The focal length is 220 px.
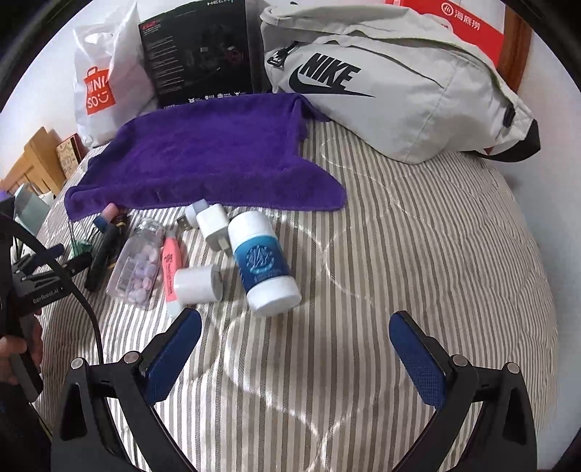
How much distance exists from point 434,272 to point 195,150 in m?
0.318

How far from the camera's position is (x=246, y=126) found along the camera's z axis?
287 millimetres

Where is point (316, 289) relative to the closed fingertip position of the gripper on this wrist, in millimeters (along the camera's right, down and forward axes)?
(15, -4, 42)

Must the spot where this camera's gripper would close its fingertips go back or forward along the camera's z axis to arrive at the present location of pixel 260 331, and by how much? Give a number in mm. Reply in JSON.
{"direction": "forward", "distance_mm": 25}

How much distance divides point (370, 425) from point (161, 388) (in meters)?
0.138

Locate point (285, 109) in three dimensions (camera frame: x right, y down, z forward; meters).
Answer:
(-0.015, -0.205, 0.287)

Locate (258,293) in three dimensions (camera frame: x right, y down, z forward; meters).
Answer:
(-0.023, 0.029, 0.138)

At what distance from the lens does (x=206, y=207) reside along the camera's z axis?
0.191 metres

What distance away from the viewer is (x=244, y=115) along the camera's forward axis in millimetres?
301

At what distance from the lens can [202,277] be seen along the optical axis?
14.7 cm

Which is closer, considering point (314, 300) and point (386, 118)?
point (314, 300)

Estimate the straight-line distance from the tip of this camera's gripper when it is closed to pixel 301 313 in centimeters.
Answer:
3.4

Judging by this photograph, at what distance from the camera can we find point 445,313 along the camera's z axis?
0.155 meters

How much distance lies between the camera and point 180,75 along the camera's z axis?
28.8 cm

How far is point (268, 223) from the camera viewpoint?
17.1 cm

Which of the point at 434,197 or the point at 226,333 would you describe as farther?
the point at 434,197

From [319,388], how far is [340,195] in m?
0.167

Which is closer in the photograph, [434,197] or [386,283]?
[386,283]

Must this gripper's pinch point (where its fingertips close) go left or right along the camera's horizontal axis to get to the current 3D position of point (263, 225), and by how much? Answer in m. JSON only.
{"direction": "left", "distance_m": 0.024}

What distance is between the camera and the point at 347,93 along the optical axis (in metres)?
0.224

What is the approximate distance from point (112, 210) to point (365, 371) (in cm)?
30.7

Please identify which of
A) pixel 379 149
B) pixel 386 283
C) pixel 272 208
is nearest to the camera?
pixel 386 283

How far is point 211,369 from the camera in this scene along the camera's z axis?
0.452 feet

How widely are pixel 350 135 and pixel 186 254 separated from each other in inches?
10.19

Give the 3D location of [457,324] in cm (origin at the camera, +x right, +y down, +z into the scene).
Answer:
(14.2, 6.7, 14.9)

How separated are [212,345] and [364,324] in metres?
0.115

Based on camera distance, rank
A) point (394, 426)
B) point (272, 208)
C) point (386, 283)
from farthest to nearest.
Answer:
point (272, 208), point (386, 283), point (394, 426)
